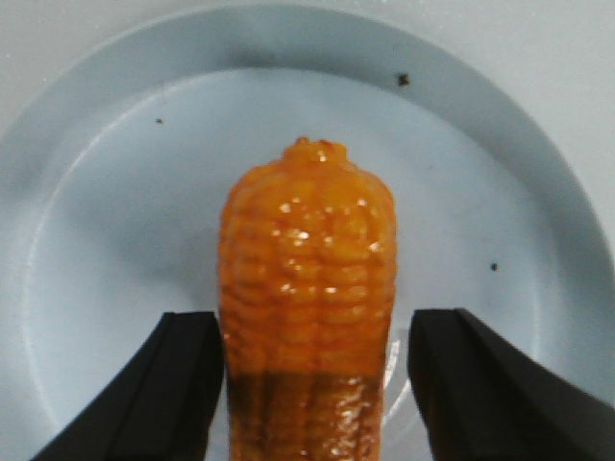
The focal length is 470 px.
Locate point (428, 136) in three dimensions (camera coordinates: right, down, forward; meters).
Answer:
(0.035, -0.023, 0.134)

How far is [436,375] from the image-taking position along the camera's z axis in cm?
9.3

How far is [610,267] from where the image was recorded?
12.2cm

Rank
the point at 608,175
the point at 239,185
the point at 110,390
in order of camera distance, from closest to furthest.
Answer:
the point at 110,390 < the point at 239,185 < the point at 608,175

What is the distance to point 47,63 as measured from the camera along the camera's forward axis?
14.0 centimetres

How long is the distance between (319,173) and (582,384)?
4.01 inches

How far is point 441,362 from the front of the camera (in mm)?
93

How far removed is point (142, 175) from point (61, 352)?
0.063 metres

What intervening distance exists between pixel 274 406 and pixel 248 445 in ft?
0.042

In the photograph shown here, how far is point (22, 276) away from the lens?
0.143m

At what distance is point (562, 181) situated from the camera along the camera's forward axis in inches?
4.85

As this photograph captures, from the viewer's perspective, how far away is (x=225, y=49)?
12.6cm

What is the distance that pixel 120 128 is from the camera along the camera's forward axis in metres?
0.137

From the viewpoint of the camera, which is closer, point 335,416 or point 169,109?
point 335,416

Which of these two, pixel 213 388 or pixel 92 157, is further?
pixel 92 157

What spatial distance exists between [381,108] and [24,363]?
0.132m

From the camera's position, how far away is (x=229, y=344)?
0.346ft

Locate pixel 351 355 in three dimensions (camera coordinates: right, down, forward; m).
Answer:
(0.010, 0.029, 0.102)

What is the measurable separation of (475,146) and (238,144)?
2.64 inches

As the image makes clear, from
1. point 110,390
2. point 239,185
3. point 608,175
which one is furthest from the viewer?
point 608,175

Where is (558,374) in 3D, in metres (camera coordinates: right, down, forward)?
(0.074, 0.045, 0.139)
